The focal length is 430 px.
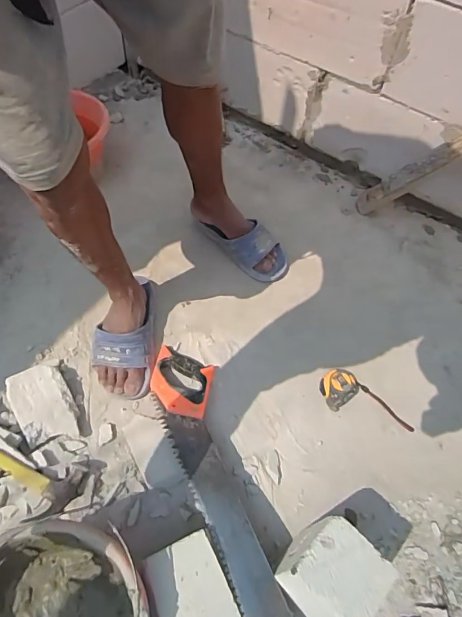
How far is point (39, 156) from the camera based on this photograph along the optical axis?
448 mm

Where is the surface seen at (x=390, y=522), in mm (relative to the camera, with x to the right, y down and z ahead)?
(266, 356, 709)

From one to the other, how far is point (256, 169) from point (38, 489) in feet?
2.941

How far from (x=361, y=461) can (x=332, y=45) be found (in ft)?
2.823

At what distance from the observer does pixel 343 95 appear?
0.989 meters

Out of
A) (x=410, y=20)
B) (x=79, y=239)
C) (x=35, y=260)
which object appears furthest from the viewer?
(x=35, y=260)

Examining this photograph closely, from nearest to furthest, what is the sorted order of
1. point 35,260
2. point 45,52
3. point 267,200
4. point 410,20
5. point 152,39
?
1. point 45,52
2. point 152,39
3. point 410,20
4. point 35,260
5. point 267,200

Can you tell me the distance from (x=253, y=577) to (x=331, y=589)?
123mm

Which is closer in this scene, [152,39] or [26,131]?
[26,131]

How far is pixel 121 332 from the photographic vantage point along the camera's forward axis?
0.812 m

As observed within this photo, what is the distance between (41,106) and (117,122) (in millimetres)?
837

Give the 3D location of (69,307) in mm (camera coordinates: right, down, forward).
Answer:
(-342, -2, 901)

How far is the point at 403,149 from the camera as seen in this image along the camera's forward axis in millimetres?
954

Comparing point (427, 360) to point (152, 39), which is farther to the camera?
point (427, 360)

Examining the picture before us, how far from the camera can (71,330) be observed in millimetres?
864

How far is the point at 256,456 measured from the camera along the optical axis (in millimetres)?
757

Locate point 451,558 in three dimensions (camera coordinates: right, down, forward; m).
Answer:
(0.353, 0.400, 0.682)

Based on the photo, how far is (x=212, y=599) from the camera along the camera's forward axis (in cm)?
55.4

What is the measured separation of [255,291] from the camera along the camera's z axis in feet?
3.073

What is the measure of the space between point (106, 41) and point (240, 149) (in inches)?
20.26

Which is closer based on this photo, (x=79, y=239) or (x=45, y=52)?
(x=45, y=52)

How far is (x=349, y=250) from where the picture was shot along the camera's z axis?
3.396 feet

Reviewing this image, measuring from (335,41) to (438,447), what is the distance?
2.805ft
